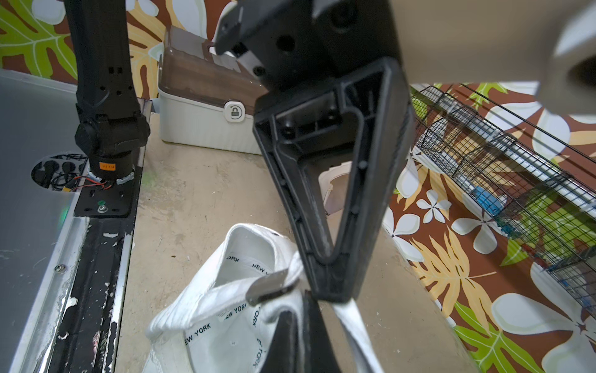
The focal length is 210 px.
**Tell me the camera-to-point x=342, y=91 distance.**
~3.1 in.

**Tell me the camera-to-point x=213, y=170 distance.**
~21.8 in.

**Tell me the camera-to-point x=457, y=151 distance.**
~23.4 in.

